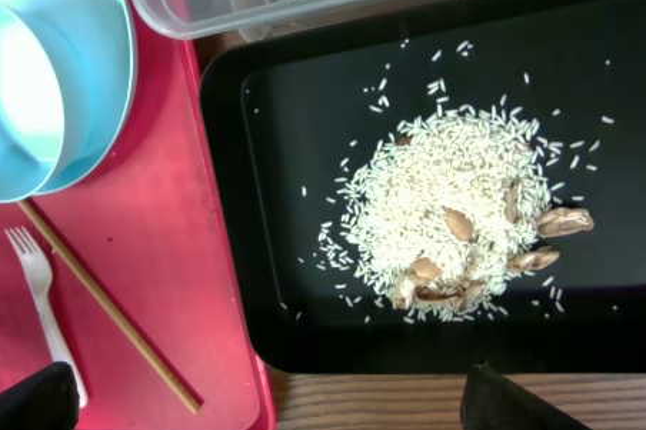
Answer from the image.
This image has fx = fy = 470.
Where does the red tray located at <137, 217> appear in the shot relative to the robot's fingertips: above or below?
Above.

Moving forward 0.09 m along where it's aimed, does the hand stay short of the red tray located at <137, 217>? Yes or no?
Yes.

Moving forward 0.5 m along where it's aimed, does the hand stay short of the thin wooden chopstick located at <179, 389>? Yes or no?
No.

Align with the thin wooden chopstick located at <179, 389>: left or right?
left

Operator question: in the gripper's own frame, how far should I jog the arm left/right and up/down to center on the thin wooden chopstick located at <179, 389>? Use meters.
0.068 left; 0.192 down

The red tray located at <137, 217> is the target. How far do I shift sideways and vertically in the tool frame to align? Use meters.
0.090 left; 0.061 down

